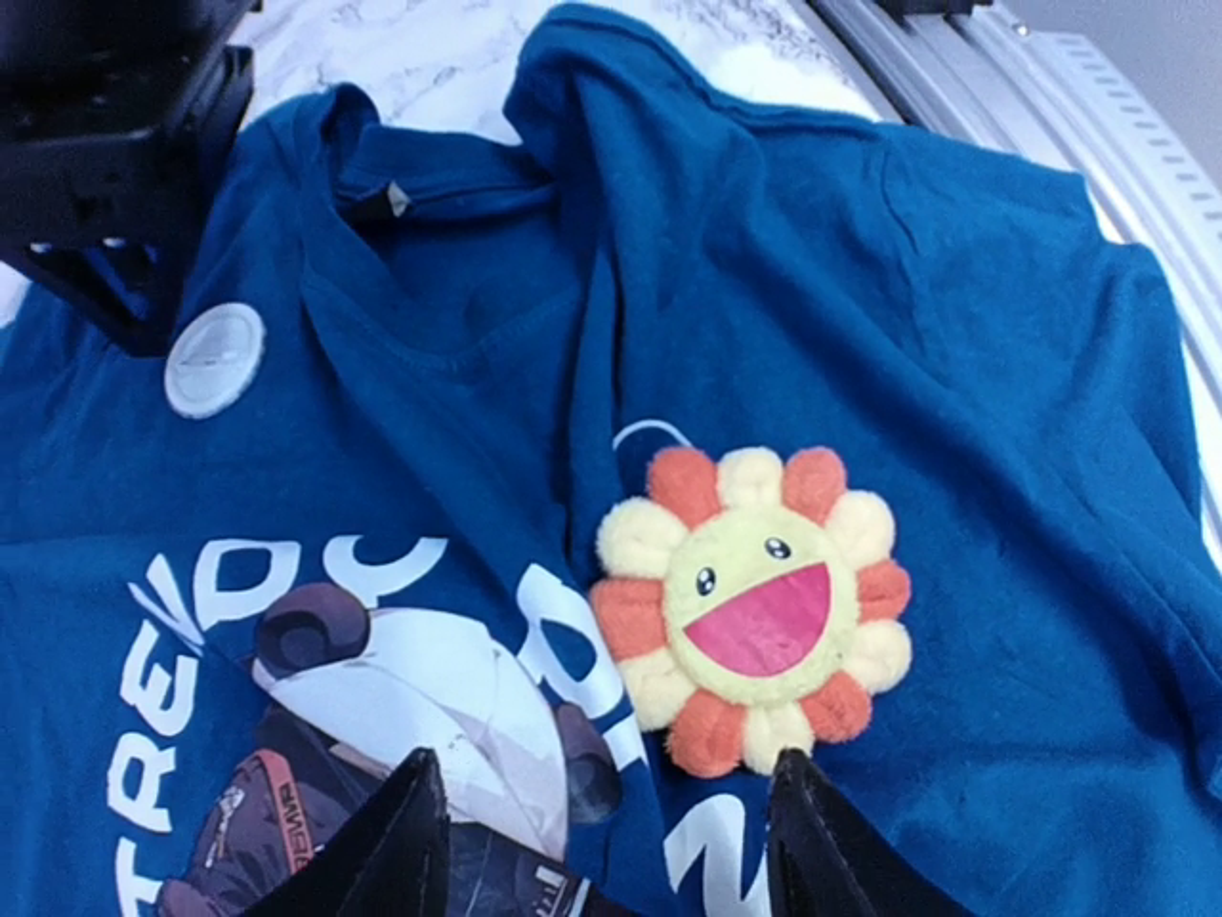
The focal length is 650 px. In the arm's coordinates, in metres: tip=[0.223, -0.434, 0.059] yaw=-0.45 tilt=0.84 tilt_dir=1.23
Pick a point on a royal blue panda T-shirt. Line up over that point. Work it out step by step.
Royal blue panda T-shirt: pixel (298, 553)
Going straight down, the gripper lands at: (616, 775)
Gap right in the picture ≈ -0.074 m
Gap up in the picture ≈ 0.043 m
Picture right, in the arm's axes = (cos(yaw), sin(yaw)) = (cos(-0.45), sin(-0.45)) = (0.900, -0.435)
Picture up, in the arm's axes = (-sin(yaw), cos(yaw)) = (0.435, 0.900)
Move = gap right * picture right + gap up * picture up = -0.074 * (0.900, -0.435) + 0.043 * (0.435, 0.900) = (-0.048, 0.071) m
Target = tip + move = (0.223, -0.434) + (-0.048, 0.071) = (0.175, -0.363) m
Length of the move = sqrt((-0.048)^2 + 0.071^2) = 0.086 m
Already lined up (within 0.02 m)? 0.086 >= 0.02, so no
